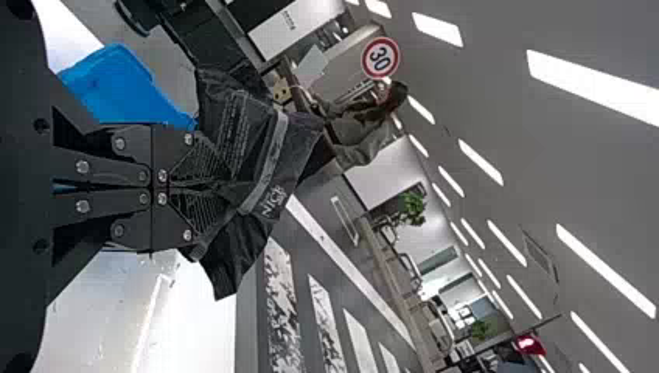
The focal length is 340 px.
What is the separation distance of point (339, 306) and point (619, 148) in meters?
2.815

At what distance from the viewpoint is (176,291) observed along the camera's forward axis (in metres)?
0.484

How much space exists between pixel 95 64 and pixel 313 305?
2.772 meters

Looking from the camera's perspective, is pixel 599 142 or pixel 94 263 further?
pixel 599 142

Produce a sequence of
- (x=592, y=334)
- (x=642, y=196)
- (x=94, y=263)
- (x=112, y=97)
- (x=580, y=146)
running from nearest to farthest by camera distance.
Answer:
(x=94, y=263)
(x=112, y=97)
(x=642, y=196)
(x=580, y=146)
(x=592, y=334)

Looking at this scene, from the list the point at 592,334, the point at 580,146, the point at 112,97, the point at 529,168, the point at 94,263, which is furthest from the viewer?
the point at 592,334

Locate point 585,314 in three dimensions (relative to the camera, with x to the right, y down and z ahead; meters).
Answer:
(3.789, 1.967, 5.061)

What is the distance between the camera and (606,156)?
2.652 meters

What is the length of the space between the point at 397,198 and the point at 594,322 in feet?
17.462

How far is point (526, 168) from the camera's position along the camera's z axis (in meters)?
4.199

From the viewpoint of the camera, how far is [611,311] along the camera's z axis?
13.623ft

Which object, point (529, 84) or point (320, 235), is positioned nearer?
point (529, 84)

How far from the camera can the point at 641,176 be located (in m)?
2.433

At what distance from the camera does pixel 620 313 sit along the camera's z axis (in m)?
3.933

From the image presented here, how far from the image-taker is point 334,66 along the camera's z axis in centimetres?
601.4

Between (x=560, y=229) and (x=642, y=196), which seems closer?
(x=642, y=196)

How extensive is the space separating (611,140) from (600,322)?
11.496 ft

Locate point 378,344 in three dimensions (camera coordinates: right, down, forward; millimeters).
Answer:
(524, 1916, 4040)

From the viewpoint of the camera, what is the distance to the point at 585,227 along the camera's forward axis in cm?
361.7

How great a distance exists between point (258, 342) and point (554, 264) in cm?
497.4

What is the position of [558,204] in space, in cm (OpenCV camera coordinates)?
(260.5, 22.6, 389.6)

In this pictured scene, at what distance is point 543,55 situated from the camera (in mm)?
2635

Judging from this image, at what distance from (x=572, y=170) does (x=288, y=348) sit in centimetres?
304.8
